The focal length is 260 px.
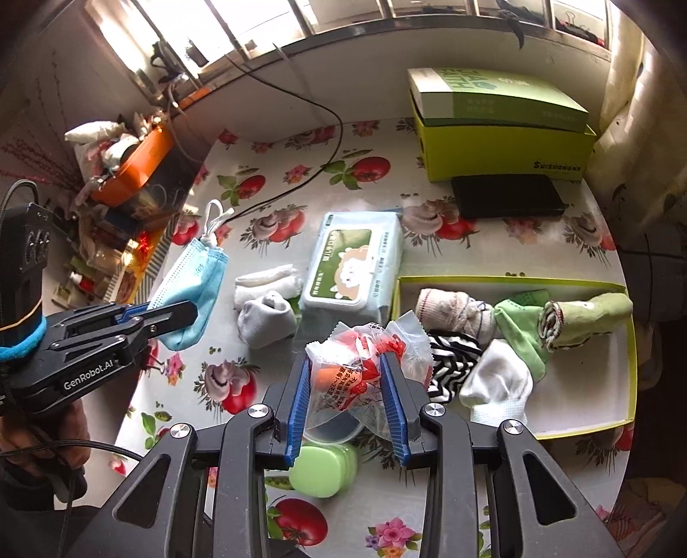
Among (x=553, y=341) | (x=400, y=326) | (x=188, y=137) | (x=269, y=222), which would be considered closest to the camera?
(x=400, y=326)

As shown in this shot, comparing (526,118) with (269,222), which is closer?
(526,118)

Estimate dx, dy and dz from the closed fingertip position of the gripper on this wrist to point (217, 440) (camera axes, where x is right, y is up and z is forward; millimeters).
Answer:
(-41, -11, -62)

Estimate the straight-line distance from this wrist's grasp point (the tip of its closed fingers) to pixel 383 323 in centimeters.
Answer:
11.4

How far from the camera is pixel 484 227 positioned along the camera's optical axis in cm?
29.5

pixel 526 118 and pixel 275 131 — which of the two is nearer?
pixel 526 118

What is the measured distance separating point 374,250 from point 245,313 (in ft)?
0.55

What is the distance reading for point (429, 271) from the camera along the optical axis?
293 mm

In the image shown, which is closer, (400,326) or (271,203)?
(400,326)

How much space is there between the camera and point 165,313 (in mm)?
149

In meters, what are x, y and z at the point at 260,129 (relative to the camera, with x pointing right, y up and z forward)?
(-0.187, 0.370, 0.499)

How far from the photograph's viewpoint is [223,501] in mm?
42

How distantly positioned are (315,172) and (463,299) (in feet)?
1.15

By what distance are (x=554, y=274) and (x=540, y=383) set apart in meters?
0.13

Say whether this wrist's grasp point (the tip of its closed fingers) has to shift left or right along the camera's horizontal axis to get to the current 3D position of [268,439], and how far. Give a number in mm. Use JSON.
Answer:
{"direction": "left", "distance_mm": 24}

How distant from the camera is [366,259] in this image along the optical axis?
0.25m

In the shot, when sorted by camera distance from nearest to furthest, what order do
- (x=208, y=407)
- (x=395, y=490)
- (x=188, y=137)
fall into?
(x=395, y=490) → (x=208, y=407) → (x=188, y=137)

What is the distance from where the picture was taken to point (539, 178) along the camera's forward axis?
284mm

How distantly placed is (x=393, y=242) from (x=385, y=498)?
264mm

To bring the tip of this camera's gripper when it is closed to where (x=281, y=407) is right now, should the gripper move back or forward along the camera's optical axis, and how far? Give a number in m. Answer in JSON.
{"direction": "back", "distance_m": 0.047}

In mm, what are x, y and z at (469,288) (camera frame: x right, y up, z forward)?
(128, 3, 247)

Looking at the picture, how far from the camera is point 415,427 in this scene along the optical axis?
72 mm

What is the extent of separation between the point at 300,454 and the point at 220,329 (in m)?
0.23

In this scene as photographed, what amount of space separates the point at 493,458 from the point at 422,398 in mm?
35

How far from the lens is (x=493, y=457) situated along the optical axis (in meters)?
0.06

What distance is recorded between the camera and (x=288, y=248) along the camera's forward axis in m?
0.38

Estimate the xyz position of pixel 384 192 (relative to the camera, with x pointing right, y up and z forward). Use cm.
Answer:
(6.2, 14.7, 36.8)
